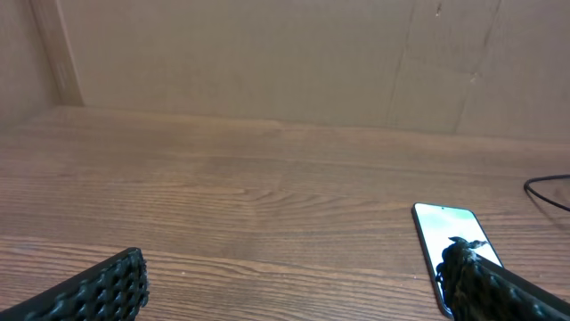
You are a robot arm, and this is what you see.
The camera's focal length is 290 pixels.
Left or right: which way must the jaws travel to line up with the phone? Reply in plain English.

Right!

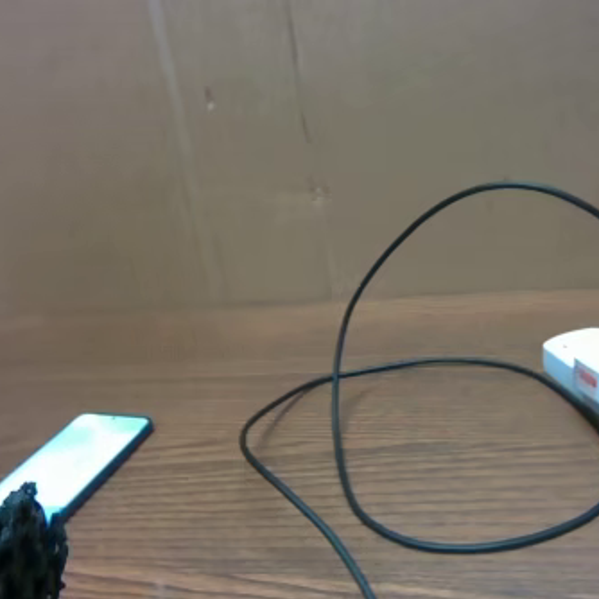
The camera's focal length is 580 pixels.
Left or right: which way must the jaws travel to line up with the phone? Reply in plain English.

Left!

